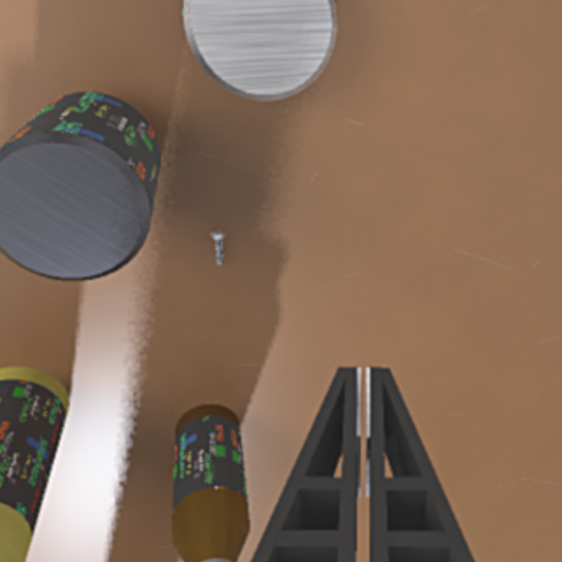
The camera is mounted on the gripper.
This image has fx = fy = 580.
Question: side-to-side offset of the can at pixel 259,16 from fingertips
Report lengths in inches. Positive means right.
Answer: -2

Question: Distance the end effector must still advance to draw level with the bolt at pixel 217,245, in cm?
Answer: 26

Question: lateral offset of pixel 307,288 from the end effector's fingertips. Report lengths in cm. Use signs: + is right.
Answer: -4

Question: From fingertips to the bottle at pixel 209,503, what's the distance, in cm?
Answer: 30

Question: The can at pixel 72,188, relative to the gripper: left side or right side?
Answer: left

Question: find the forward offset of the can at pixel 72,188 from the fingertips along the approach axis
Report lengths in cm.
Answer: 15

